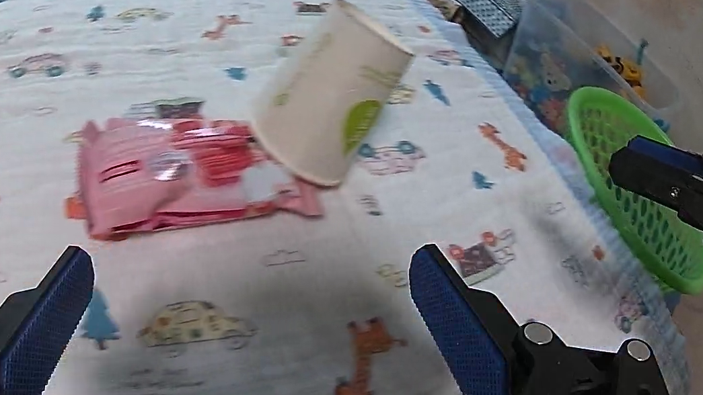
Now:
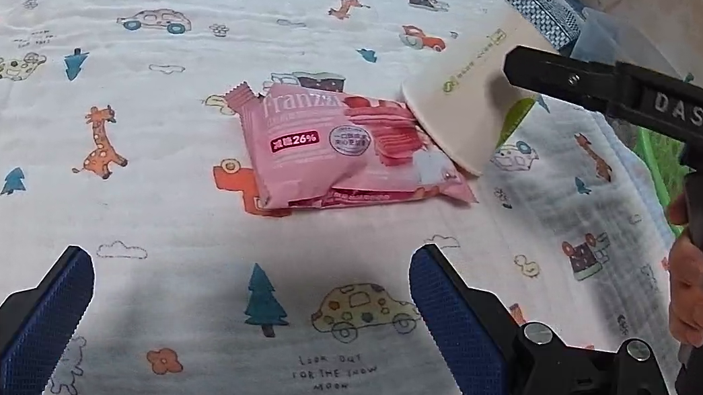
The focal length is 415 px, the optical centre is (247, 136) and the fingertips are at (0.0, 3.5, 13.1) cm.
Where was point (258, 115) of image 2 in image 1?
[97, 149]
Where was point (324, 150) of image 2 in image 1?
[143, 178]
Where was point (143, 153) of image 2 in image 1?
[12, 191]
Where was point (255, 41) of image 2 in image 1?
[124, 75]
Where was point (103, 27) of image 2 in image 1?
out of view
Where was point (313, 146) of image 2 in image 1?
[134, 174]
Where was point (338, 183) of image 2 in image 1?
[161, 207]
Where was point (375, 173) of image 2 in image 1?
[201, 195]
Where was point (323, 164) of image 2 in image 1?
[142, 191]
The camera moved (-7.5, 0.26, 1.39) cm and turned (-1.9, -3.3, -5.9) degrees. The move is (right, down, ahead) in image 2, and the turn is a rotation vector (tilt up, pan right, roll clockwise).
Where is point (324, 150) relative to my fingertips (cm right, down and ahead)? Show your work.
In image 1: (143, 178)
Lens distortion: small
Without the rotation = (143, 178) rotated by (1.9, 3.3, 5.9) degrees = (165, 154)
Shift in x = 165 - 324 = -159 px
Pixels from centre = 165 - 247 = -82 px
Depth = (focal length * move right - pixels from centre * move ahead) / shift = (415 * (-7.5) - (-82) * 1.39) / (-159) = (-3112.5 - (-113.98)) / (-159) = -2998.52 / (-159) = 18.9 cm
Right of the camera = (x - centre x) * depth / focal length = (324 - 247) * 18.9 / 415 = 3.5 cm
Down from the camera = (y - centre y) * depth / focal length = (150 - 136) * 18.9 / 415 = 0.6 cm
From the fingertips = (right, down, depth) - fingertips = (3.5, 0.6, 18.9) - (0.0, 3.5, 13.1) = (3.5, -2.9, 5.8) cm
Between the fingers? no
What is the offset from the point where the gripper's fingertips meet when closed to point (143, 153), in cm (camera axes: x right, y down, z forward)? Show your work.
In image 1: (12, 191)
Lens distortion: too large to triangulate
Estimated depth ~ 21.0 cm
Right of the camera = (x - centre x) * depth / focal length = (143 - 247) * 21.0 / 415 = -5.3 cm
Down from the camera = (y - centre y) * depth / focal length = (153 - 136) * 21.0 / 415 = 0.9 cm
From the fingertips = (right, down, depth) - fingertips = (-5.3, 0.9, 21.0) - (0.0, 3.5, 13.1) = (-5.3, -2.6, 7.9) cm
Between the fingers? no
